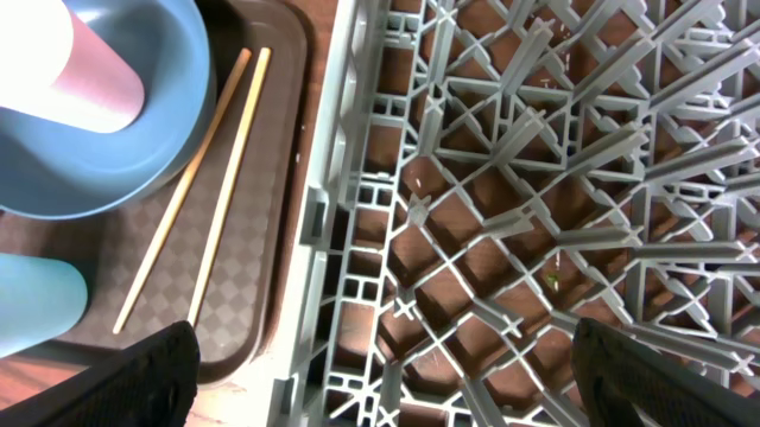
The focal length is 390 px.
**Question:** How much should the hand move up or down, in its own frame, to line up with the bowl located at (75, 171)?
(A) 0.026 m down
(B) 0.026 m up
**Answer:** A

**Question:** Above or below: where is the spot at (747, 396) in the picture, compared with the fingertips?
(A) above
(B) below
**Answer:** B

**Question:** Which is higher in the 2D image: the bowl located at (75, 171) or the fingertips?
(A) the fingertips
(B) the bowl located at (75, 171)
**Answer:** B

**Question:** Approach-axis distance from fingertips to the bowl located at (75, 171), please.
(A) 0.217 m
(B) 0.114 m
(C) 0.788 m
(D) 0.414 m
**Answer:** A

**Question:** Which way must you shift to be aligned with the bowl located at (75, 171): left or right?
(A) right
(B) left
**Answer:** B

